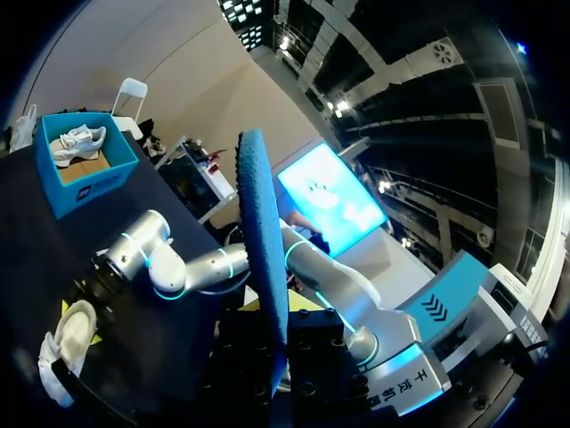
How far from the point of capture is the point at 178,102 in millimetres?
1833

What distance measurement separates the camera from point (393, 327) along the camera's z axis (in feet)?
1.35

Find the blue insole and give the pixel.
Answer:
[263,268]

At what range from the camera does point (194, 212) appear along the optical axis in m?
1.74

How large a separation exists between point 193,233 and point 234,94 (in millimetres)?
1946

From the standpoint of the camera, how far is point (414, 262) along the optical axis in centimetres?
236.4

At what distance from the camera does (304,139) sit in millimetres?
2097

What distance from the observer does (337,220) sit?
65.72 inches

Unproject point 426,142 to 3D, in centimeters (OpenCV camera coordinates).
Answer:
(349.5, -186.0, 334.7)

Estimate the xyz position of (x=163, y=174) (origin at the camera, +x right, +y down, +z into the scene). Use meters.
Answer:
(-1.217, -0.447, 1.601)

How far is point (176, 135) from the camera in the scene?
2.04 metres

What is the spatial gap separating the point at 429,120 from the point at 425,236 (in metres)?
4.06

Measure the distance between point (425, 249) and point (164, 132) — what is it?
8012mm

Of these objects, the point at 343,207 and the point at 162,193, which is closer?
the point at 162,193

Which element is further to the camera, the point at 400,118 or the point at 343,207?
the point at 400,118

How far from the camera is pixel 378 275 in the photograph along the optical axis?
2.61 meters

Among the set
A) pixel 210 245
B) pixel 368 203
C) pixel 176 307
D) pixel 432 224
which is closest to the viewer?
pixel 176 307

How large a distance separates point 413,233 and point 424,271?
453.5 cm
